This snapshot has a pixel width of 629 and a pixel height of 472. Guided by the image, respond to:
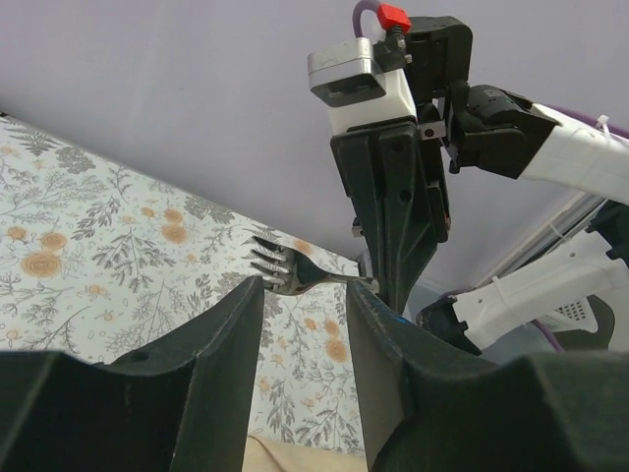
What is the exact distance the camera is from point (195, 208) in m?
0.655

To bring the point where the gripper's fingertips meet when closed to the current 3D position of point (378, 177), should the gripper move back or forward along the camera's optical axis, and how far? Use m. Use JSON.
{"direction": "forward", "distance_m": 0.118}

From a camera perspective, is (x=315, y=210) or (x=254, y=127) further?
(x=315, y=210)

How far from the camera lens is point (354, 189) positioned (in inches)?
10.79

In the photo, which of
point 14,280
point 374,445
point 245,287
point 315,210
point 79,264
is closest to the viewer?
point 374,445

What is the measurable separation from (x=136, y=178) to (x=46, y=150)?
13.1cm

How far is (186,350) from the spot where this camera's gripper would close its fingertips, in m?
0.075

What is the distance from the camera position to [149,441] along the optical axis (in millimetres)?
50

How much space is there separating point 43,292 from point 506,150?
491mm

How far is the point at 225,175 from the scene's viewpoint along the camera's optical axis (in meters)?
0.703

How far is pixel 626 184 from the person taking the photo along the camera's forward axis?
362 millimetres

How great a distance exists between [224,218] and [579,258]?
0.517 meters

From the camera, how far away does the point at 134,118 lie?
64.1 cm

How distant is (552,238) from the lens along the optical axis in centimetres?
75.0

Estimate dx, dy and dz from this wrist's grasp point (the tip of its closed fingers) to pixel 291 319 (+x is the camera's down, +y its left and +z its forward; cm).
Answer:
(10.1, 2.2, 43.0)

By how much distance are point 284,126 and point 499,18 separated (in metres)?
0.355

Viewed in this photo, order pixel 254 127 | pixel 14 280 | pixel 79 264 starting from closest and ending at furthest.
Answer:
pixel 14 280 < pixel 79 264 < pixel 254 127

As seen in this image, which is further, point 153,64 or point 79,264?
point 153,64

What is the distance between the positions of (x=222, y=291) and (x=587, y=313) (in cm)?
86.2

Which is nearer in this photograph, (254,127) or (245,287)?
(245,287)

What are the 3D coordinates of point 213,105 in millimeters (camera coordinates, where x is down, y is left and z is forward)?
(-219, 152, 629)

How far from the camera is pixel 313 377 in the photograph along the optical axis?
0.522m

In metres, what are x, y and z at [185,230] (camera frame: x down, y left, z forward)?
(-0.014, 0.191, 0.606)

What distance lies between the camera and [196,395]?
0.196 ft

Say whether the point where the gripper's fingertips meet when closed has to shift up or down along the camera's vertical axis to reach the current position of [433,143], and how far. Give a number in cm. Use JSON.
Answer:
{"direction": "up", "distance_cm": 8.5}

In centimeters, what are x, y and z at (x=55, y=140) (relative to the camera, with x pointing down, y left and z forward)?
(-15.9, 40.3, 61.1)

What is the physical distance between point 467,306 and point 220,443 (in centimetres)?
49.6
